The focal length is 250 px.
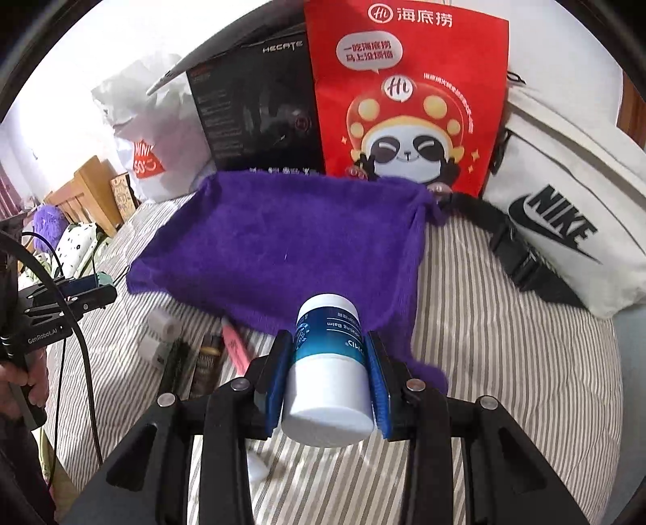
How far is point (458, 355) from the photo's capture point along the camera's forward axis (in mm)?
191

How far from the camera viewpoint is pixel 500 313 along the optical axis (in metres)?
0.209

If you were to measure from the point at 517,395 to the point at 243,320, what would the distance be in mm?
257

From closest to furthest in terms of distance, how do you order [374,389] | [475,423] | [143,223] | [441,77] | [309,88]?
[475,423] → [374,389] → [441,77] → [309,88] → [143,223]

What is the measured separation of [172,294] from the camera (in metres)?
0.241

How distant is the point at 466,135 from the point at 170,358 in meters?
0.407

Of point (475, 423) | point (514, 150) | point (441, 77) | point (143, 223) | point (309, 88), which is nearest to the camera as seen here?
point (475, 423)

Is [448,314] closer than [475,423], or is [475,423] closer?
[475,423]

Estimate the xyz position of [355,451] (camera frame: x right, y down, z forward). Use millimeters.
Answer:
(21, 136, 154)

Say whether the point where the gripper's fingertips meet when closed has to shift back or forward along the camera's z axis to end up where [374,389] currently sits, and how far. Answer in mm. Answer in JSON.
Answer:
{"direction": "back", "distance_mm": 44}

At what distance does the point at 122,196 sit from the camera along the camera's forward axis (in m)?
0.625

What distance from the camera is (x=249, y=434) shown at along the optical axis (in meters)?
0.062

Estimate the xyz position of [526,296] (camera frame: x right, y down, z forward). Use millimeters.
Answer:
(224, 25, 215)

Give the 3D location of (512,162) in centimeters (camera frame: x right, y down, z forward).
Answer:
(22.7, -13.8, 22.1)

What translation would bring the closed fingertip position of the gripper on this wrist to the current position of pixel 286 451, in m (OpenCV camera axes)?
(-0.034, 0.103, 0.029)

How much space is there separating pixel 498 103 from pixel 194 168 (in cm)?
48.5

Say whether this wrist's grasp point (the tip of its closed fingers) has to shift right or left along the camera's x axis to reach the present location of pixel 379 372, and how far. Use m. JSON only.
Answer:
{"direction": "right", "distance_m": 0.017}

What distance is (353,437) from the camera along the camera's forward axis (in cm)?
7.9

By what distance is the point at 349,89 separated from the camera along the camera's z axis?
23.5cm

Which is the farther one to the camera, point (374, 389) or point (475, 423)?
point (374, 389)

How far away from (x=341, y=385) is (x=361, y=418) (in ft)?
0.045

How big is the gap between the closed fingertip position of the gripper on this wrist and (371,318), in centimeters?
9.8

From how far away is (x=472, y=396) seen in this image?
0.166 meters

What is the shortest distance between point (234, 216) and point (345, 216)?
161 millimetres

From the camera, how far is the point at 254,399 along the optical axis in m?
0.070

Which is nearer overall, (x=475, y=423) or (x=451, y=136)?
(x=475, y=423)

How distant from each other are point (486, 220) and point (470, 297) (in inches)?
4.74
